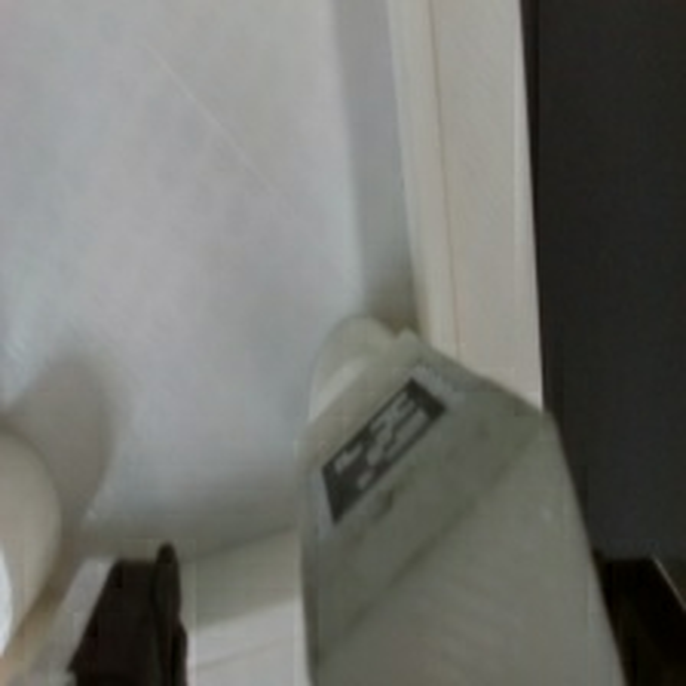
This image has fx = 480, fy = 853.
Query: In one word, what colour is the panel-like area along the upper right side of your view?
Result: Black
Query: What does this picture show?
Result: It is a blurry close-up of a whitish object with a dark patterned label, in front of a pale surface with an off-white border.
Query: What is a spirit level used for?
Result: A spirit level is used to check whether a surface is perfectly horizontal or vertical.
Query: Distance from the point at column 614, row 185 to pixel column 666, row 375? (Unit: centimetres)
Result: 4.0
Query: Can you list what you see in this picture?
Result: I see a pale grey surface with an off-white raised border, a large whitish object with a dark label, a rounded white object at the left, some black parts at the bottom, and a dark area on the right.
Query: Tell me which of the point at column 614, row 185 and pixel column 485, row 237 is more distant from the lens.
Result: point at column 614, row 185
